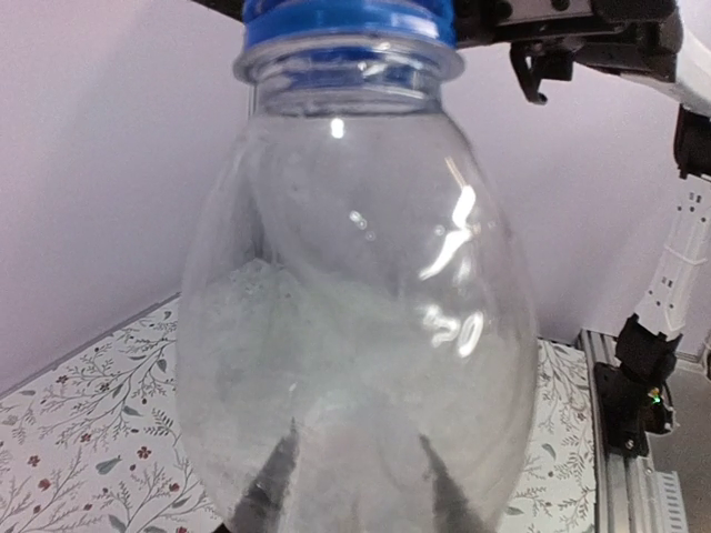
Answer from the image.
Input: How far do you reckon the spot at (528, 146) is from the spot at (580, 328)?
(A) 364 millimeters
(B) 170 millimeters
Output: A
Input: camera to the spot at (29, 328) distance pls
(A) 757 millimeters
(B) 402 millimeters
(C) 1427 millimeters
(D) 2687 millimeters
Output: B
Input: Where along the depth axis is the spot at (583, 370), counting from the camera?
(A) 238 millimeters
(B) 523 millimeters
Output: B
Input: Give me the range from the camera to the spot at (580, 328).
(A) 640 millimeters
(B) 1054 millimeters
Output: A
